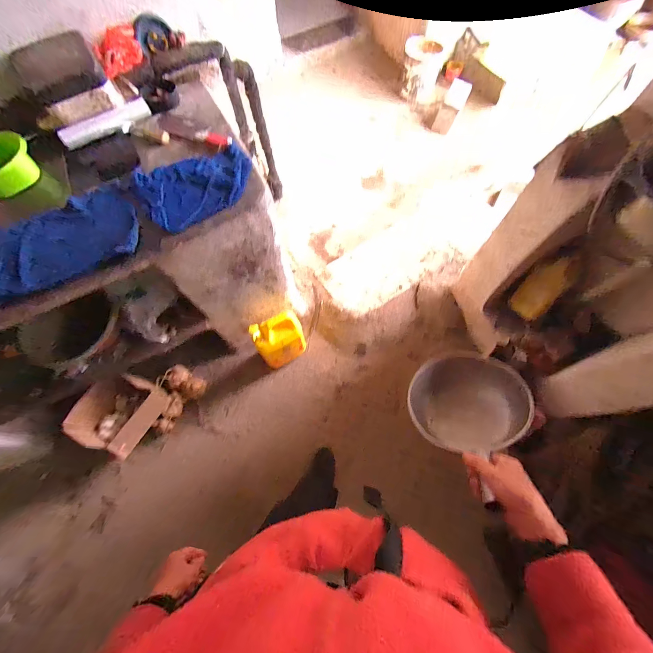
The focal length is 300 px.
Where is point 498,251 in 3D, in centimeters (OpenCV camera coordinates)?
(57.2, -24.9, 99.6)

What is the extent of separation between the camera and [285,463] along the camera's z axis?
1.211m

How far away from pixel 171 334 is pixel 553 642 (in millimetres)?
1153

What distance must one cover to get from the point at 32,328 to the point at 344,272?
1118mm

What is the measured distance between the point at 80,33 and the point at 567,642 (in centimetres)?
144.2

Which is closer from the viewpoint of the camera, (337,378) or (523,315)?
(523,315)

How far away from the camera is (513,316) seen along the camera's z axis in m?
1.120

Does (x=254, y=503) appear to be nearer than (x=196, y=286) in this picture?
No

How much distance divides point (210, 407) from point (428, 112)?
2182mm

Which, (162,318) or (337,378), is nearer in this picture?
(162,318)

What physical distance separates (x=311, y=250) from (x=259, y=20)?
159.7cm

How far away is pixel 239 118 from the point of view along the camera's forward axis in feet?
3.585

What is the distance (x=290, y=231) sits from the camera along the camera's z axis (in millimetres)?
1554

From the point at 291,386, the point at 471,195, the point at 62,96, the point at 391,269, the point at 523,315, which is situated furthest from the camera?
the point at 471,195

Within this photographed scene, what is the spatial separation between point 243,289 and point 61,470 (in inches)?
44.49

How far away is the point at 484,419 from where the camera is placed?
1.937 ft

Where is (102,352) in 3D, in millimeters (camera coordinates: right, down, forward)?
(-748, 85, 1001)

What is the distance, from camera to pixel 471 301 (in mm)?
1209

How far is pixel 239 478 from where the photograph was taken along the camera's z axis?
1168mm

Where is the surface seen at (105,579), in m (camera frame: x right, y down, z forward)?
(-0.800, 0.913, 1.081)

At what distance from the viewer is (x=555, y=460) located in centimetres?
100.5

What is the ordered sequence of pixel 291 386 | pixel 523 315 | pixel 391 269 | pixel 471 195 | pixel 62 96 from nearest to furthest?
pixel 62 96 < pixel 523 315 < pixel 291 386 < pixel 391 269 < pixel 471 195

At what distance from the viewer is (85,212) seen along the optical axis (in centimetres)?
74.8
